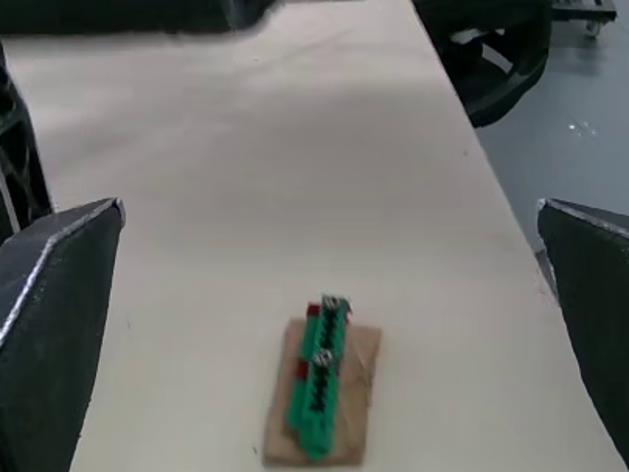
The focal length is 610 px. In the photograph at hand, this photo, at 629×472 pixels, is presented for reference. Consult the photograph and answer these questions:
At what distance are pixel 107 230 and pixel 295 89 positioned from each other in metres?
0.245

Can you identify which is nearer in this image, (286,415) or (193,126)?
(286,415)

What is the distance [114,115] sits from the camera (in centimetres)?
30.6

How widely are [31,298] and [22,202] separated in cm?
7.7

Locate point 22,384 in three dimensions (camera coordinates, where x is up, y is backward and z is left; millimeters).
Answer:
(-16, -64, 31)

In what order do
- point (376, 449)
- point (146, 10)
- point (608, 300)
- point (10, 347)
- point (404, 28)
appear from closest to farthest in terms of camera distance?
point (10, 347)
point (608, 300)
point (376, 449)
point (146, 10)
point (404, 28)

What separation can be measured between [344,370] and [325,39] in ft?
0.801

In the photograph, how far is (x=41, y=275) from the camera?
6.9 centimetres

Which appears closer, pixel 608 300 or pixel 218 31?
pixel 608 300

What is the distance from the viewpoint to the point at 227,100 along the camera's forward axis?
12.49 inches

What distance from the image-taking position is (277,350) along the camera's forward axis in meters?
0.198

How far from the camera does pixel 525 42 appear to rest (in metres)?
0.966

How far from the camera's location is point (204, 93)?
1.056 feet

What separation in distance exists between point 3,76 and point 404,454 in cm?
14.0

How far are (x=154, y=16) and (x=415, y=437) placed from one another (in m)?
0.182

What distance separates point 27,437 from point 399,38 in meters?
0.347

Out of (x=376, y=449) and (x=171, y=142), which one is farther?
(x=171, y=142)

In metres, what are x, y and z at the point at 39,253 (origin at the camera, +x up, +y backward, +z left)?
(-0.002, -0.072, 0.033)

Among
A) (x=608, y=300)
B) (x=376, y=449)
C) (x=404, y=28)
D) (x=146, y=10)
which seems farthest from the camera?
(x=404, y=28)

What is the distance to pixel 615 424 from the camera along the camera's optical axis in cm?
8.3

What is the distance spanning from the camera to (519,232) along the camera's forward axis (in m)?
0.237

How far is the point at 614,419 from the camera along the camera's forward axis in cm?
8.3

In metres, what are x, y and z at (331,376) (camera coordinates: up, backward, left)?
(-0.040, -0.180, -0.004)
